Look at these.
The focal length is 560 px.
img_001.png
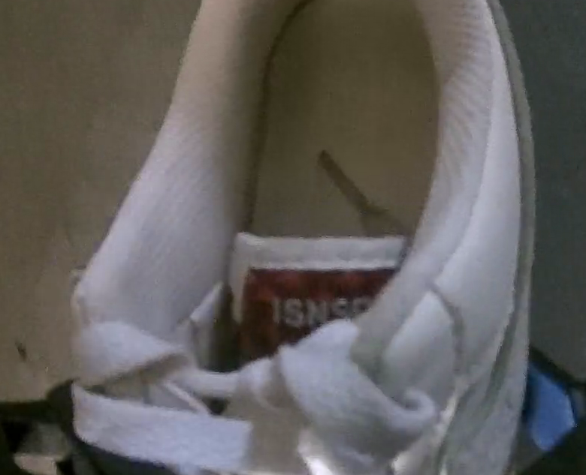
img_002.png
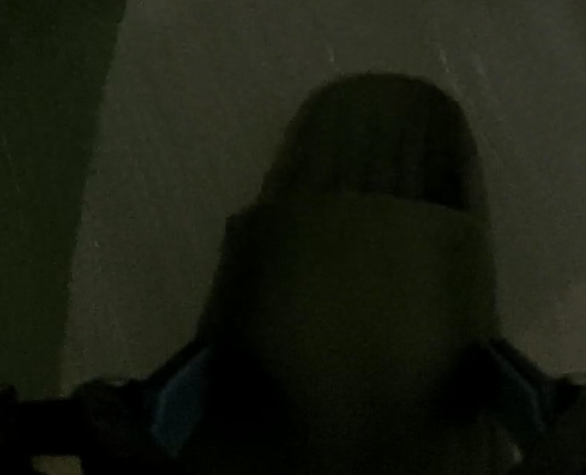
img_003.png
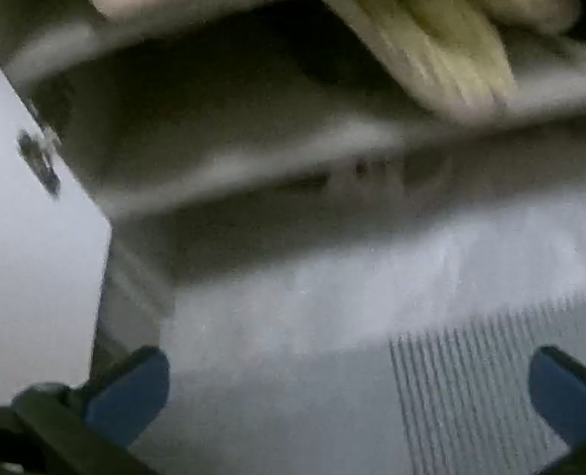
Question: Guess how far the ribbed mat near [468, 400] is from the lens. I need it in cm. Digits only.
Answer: 49.1

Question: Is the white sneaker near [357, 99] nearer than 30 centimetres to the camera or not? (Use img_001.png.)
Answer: yes

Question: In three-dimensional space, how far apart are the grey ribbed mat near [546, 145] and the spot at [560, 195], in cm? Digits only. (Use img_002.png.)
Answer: 3.3

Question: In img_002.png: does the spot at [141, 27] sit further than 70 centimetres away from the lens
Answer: no

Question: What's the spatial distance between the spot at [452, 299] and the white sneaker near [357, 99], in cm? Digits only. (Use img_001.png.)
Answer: 11.4

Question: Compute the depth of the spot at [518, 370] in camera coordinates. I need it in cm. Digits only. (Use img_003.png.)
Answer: 49.5

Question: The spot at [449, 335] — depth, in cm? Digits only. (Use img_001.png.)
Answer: 8.4

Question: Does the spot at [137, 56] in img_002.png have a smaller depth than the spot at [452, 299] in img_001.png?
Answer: no

